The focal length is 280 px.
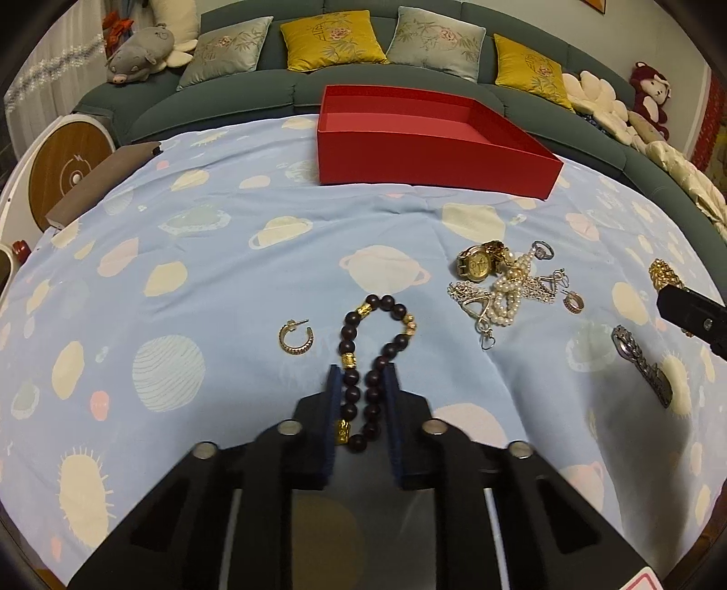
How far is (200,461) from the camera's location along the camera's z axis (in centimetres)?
5.8

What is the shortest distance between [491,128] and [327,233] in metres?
0.319

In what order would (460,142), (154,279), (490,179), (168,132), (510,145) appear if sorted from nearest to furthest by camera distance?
(154,279) < (460,142) < (490,179) < (510,145) < (168,132)

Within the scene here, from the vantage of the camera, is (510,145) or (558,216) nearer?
(558,216)

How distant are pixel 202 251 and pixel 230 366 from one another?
0.312ft

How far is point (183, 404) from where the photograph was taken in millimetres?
111

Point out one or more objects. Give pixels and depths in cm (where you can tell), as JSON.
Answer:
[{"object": "gold hoop earring", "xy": [296, 336]}, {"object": "dark bead bracelet", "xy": [375, 351]}, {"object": "gold watch", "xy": [476, 262], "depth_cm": 16.3}, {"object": "silver watch", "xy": [642, 363]}, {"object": "red box", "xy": [432, 159], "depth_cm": 20.7}]

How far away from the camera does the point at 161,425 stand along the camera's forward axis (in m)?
0.102

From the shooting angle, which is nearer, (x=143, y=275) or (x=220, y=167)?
(x=143, y=275)

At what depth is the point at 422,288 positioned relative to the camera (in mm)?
160

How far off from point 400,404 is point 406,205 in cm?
15.7

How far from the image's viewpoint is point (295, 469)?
0.065 m

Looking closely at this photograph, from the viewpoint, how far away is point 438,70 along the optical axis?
0.866 meters

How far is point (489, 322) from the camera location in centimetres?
14.8

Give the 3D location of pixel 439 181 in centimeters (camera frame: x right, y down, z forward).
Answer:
(6.6, -10.9, 22.7)

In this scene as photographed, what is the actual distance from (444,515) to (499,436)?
0.261 feet

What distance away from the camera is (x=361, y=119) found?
0.338 m

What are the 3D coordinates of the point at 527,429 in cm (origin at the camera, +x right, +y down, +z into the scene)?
(7.9, 6.1, 11.1)
